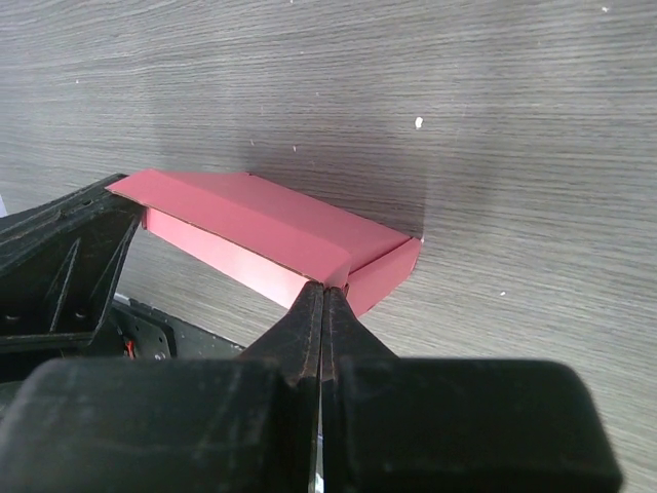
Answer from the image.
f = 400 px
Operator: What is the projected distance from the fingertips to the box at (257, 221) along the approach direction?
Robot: Something like 42mm.
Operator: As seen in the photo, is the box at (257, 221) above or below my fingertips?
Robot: In the photo, the box at (257, 221) is above the fingertips.
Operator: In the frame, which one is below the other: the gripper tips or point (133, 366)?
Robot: Point (133, 366) appears below the gripper tips in the frame.
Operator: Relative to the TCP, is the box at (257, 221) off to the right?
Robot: No.
